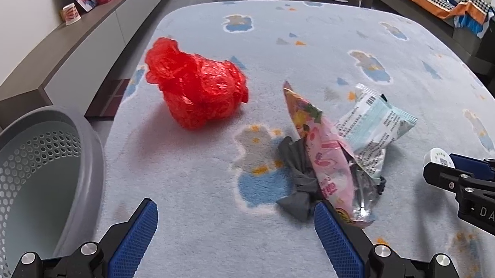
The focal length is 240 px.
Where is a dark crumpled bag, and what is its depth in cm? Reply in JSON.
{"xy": [294, 186], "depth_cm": 18.2}
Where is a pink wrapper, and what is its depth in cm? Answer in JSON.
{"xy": [328, 155], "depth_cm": 15.7}
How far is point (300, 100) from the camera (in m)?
0.176
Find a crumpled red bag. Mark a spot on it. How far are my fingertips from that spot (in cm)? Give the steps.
Where the fingertips would meet: at (236, 201), depth ~ 13.1 cm
Crumpled red bag: at (198, 86), depth ~ 19.7 cm
Forward = object depth - fingertip depth = 19.7 - 13.1 = 6.6 cm
Right of the fingertips ~ -3.3 cm
Down from the fingertips ~ -8.0 cm
Total distance = sqrt(forward**2 + right**2 + down**2) = sqrt(6.6**2 + (-3.3)**2 + (-8.0)**2) = 10.9 cm
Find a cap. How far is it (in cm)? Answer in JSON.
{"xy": [436, 156], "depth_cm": 15.6}
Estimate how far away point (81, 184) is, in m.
0.162
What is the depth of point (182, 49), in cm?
33.0
